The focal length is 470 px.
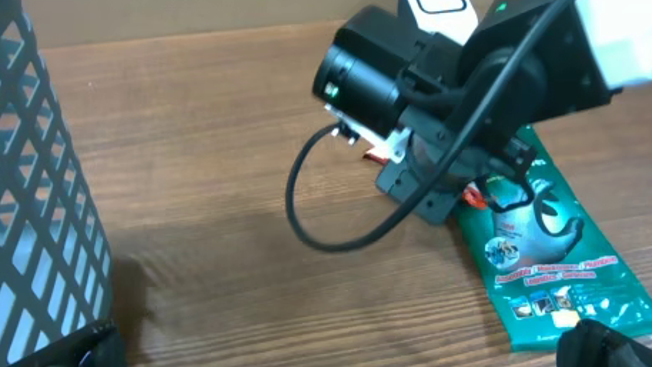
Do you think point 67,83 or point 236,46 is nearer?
point 67,83

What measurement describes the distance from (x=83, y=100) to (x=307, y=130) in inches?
11.49

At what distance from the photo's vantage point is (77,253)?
298 millimetres

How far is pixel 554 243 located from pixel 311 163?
256 mm

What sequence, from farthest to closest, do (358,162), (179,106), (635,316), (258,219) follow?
1. (179,106)
2. (358,162)
3. (258,219)
4. (635,316)

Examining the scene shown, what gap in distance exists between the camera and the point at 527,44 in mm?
200

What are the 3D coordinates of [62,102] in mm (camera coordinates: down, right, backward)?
(-102, -331, -595)

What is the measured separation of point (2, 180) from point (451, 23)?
0.550 meters

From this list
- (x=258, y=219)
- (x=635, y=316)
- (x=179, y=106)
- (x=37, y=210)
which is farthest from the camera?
(x=179, y=106)

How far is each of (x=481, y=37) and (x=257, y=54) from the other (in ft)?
1.602

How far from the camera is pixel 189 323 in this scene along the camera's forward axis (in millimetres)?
380

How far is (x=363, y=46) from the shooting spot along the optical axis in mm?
272

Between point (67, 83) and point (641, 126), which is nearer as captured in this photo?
point (641, 126)

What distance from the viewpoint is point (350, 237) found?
43.7 centimetres

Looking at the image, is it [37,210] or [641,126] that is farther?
[641,126]

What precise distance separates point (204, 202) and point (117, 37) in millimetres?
381

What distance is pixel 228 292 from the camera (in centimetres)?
39.9

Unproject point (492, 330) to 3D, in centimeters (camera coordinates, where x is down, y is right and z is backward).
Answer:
(11.9, 13.5, -36.8)

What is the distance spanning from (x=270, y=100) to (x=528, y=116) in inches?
16.18

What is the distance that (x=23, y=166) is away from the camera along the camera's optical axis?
0.827 feet

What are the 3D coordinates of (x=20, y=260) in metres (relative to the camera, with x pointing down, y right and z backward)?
(0.038, -0.151, -0.235)

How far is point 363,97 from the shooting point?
284 millimetres

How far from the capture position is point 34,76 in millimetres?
277
